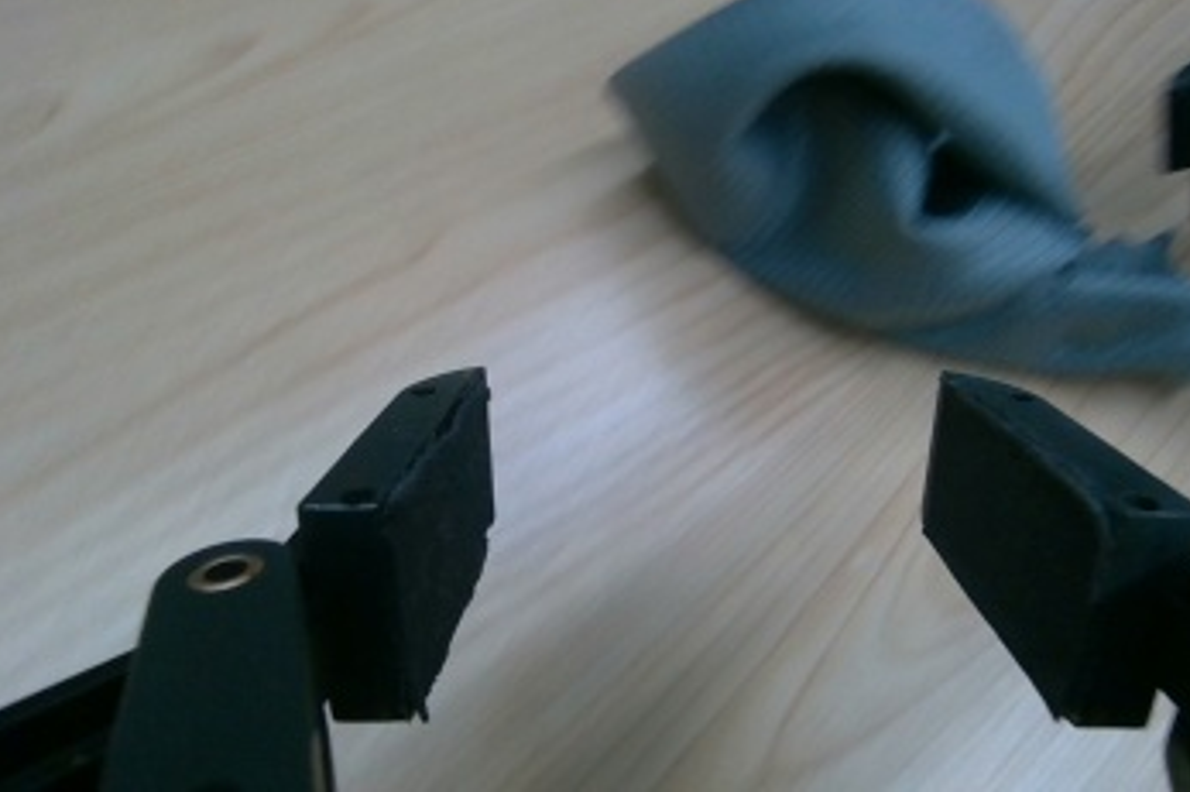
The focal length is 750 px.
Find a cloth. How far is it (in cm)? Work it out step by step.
Pixel: (920, 193)
Opposite edges: (850, 327), (1052, 107)
Size in the image = √((1052 - 850)² + (327 - 107)²) = 299 px
Actual size ≈ 6.6 cm
Depth = focal length · actual size / size in the image = 750 · 6.6 / 299 = 16.6 cm
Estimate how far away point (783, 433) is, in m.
0.156
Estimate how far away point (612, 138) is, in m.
0.201
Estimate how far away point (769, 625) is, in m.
0.134
